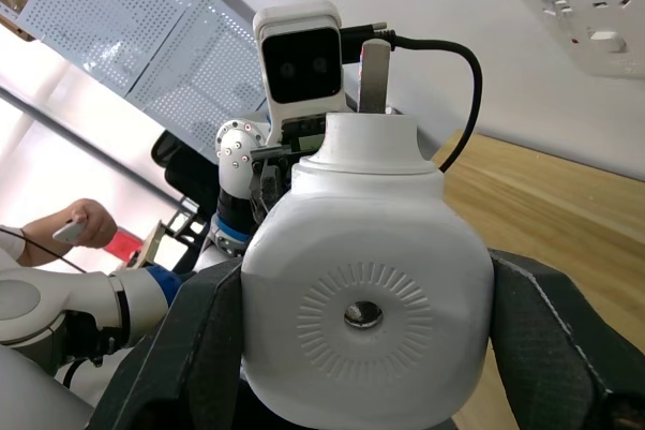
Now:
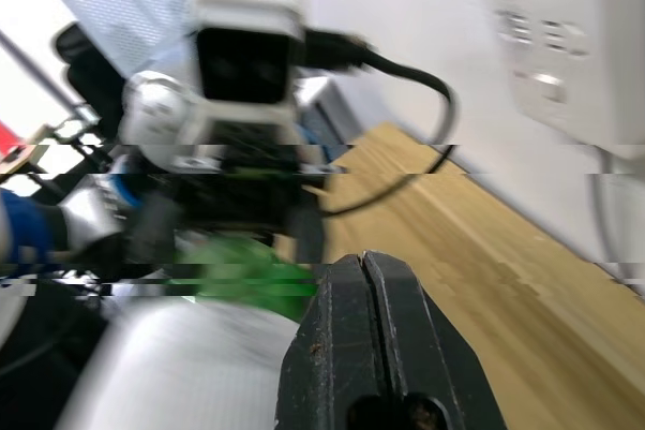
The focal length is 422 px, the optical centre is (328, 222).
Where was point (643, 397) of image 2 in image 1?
out of view
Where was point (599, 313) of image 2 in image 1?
out of view
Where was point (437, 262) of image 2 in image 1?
[550, 248]
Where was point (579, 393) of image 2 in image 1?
out of view
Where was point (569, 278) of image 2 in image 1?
out of view
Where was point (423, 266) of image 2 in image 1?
[537, 256]
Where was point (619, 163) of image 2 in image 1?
out of view
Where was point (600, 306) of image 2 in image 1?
out of view
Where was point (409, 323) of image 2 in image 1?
on the gripper
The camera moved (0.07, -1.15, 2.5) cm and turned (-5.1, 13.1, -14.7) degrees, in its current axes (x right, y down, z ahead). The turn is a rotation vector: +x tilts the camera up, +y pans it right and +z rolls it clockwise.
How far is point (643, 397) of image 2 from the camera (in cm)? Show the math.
Match in image 1: out of view, so can't triangulate
Depth by eye ≈ 29.5 cm
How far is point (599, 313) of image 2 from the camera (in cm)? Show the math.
Match in image 1: out of view, so can't triangulate
Depth by eye ≈ 34.6 cm
